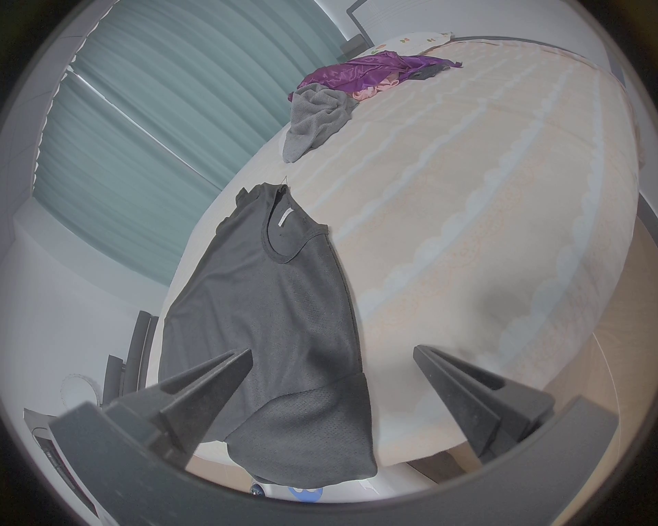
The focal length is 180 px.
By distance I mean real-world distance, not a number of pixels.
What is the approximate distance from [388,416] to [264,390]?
108mm

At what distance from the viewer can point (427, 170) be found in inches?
5.76

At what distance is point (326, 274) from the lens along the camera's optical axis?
15.4cm

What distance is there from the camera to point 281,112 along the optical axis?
3.861ft

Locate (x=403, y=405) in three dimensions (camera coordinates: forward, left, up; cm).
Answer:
(8.1, -4.4, -8.2)

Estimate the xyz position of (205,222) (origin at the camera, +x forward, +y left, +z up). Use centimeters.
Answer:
(85.6, 68.5, 22.5)

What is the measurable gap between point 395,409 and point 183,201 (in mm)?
2097

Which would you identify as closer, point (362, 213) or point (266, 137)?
point (362, 213)

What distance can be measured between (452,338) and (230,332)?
0.245m

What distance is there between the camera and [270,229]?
0.268 metres

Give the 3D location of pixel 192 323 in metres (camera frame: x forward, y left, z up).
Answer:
(0.312, 0.293, -0.129)

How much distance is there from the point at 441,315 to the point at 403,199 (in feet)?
0.349

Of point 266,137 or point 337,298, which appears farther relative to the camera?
point 266,137

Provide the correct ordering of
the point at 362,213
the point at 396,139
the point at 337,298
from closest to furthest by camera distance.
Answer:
the point at 337,298 < the point at 362,213 < the point at 396,139

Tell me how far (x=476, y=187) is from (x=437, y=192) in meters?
0.033

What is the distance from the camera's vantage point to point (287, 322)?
15.9cm

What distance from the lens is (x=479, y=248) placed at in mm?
94

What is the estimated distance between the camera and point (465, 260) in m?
0.097

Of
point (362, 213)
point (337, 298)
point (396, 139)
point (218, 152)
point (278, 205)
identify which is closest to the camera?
point (337, 298)

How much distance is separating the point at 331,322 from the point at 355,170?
7.47 inches

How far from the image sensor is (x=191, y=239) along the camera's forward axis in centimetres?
97.3

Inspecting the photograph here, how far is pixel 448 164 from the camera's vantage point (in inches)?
5.29

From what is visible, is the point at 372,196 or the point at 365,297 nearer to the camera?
the point at 365,297
